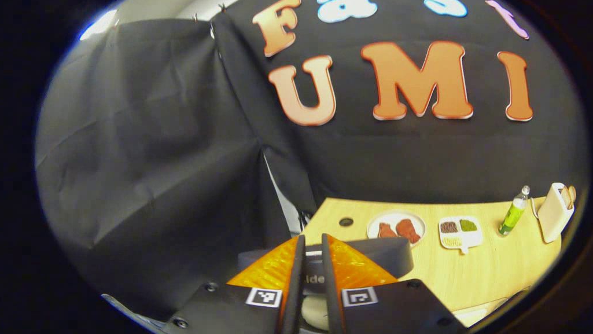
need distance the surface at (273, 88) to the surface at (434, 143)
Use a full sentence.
The distance separating the surface at (273, 88) and the surface at (434, 143) is roughly 786 mm.
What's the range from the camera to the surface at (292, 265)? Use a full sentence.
The distance between the lens and the surface at (292, 265) is 99 mm.
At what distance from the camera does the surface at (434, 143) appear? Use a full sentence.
The distance between the lens and the surface at (434, 143) is 493 mm.
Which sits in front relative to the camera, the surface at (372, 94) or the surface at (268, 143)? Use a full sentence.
When the surface at (372, 94) and the surface at (268, 143) are compared by distance to the camera, the closer is the surface at (372, 94).
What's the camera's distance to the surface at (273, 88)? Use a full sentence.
The camera's distance to the surface at (273, 88) comes out to 863 mm.
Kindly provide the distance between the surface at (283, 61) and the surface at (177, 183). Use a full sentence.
As the crow flies, the surface at (283, 61) to the surface at (177, 183) is 745 mm.
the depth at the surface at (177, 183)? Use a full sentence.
Measured from the camera, the surface at (177, 183) is 634 mm away.
